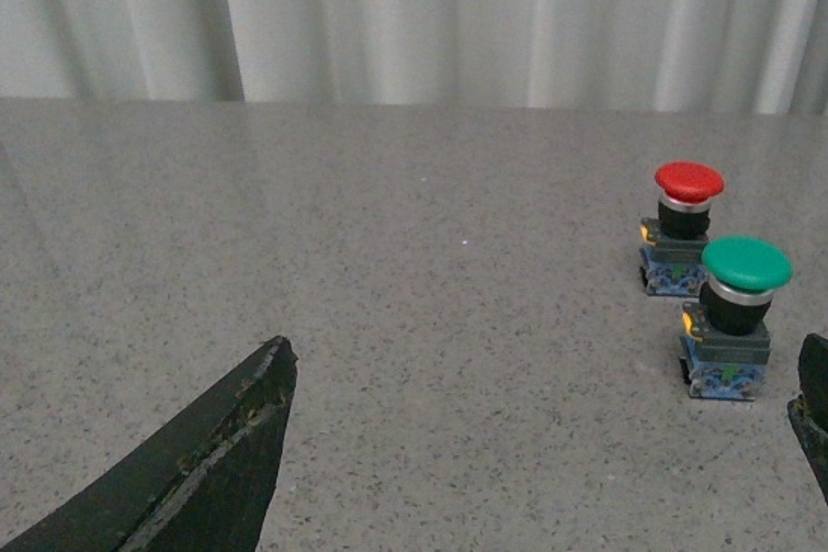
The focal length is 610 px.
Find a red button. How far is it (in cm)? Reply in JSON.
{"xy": [686, 180], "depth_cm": 34.1}
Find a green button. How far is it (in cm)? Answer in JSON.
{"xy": [747, 263], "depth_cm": 25.7}
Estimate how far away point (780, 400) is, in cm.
29.3
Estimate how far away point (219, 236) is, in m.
0.414
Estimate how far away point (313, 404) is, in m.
0.285
